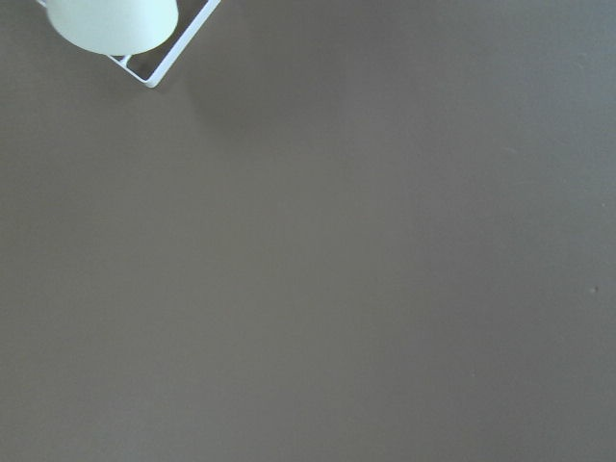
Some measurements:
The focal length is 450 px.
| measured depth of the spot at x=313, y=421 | 33 centimeters |
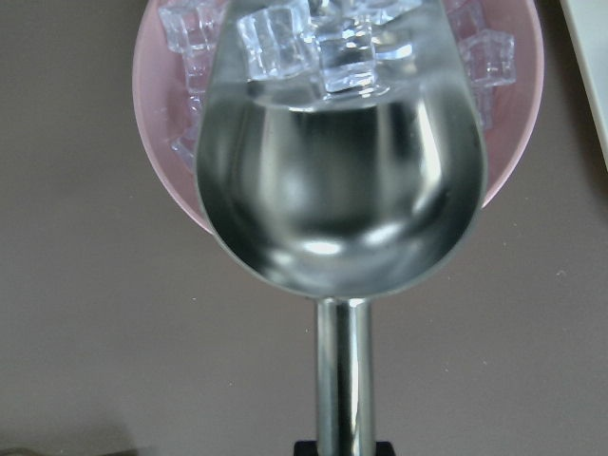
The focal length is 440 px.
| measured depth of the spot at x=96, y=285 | 31 centimeters |
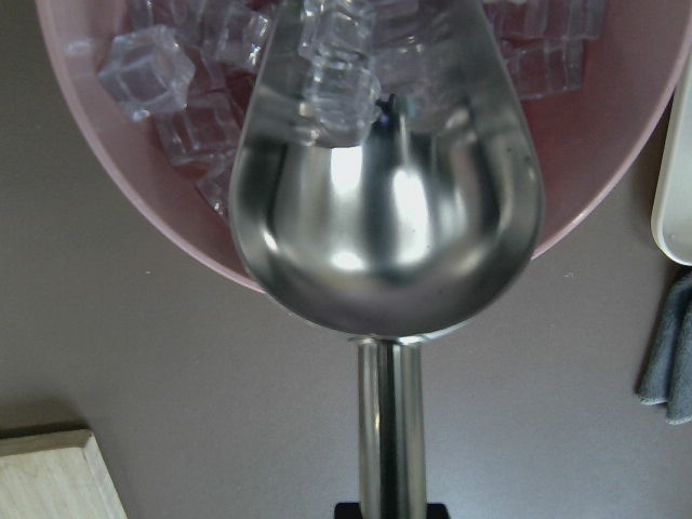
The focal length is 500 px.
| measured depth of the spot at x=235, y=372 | 31 centimeters |
